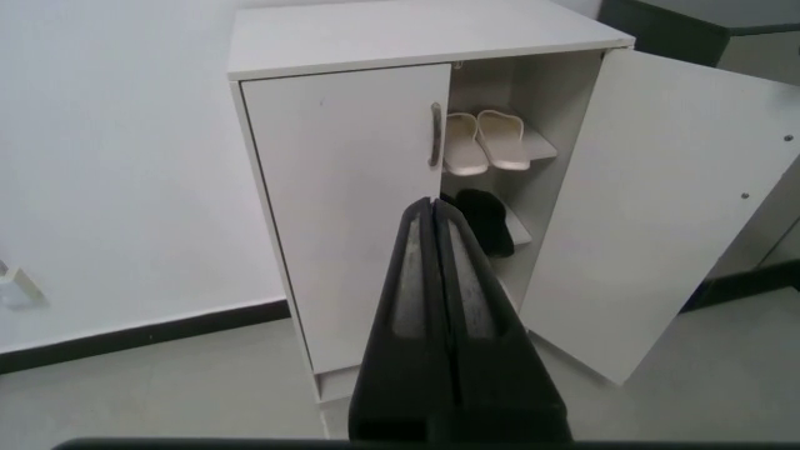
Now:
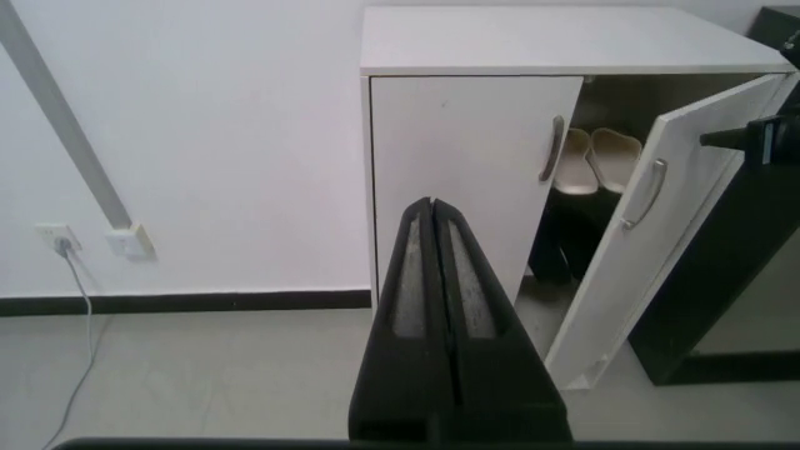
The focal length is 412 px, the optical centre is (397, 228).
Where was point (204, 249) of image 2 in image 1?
[104, 284]
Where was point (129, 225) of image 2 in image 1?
[4, 271]
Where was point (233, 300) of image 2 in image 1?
[147, 333]
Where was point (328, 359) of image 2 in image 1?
[260, 375]
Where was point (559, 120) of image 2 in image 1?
[436, 107]
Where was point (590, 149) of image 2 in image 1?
[478, 131]
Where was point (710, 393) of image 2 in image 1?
hidden
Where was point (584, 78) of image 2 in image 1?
[452, 64]
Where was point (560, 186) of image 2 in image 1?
[453, 169]
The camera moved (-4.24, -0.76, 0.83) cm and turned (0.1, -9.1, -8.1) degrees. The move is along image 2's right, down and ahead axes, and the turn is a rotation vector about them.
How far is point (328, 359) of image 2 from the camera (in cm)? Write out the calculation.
Same point in image 1: (260, 375)
Lens distortion: small
Without the rotation = (260, 375) rotated by (-0.1, 9.1, 8.1) degrees = (311, 354)
Shift in x = 311 − 328 = -17 px
Pixels from centre = 311 − 397 = -86 px
Depth = (focal length × move right − pixels from centre × move ahead) / shift = (412 × (-4.24) − (-86) × 0.83) / (-17) = (-1746.88 − (-71.38)) / (-17) = -1675.5 / (-17) = 98.6 cm
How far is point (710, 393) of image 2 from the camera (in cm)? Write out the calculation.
Same point in image 1: hidden, so can't triangulate
Depth ≈ 95.4 cm
